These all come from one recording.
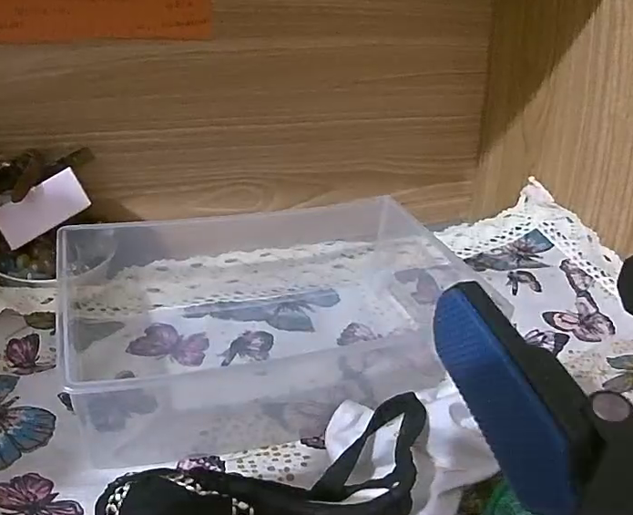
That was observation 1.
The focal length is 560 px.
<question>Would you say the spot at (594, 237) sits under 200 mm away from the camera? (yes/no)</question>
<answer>No.</answer>
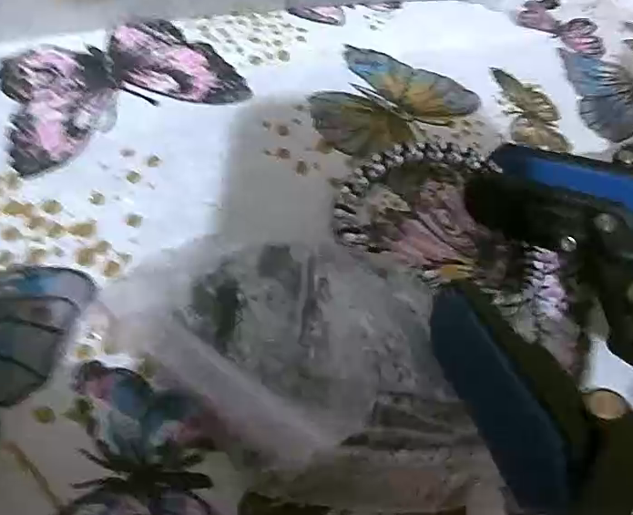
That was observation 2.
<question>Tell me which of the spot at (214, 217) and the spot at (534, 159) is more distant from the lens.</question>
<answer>I'd go with the spot at (534, 159).</answer>
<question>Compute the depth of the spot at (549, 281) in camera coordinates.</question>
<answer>Looks like 174 mm.</answer>
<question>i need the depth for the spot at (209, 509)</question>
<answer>Roughly 110 mm.</answer>
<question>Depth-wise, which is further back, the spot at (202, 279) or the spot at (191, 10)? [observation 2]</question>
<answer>Probably the spot at (191, 10).</answer>
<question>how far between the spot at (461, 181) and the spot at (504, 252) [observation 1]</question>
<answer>approx 138 mm</answer>
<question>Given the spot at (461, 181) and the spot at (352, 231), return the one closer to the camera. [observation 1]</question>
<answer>The spot at (352, 231).</answer>
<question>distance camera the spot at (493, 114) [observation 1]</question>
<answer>It's 590 mm away.</answer>
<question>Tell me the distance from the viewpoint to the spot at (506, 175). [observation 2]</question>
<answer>Estimated at 170 mm.</answer>
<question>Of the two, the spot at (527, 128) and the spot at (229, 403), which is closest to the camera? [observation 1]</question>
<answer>The spot at (229, 403), it seems.</answer>
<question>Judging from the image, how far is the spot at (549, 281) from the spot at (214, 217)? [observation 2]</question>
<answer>Estimated: 110 mm.</answer>
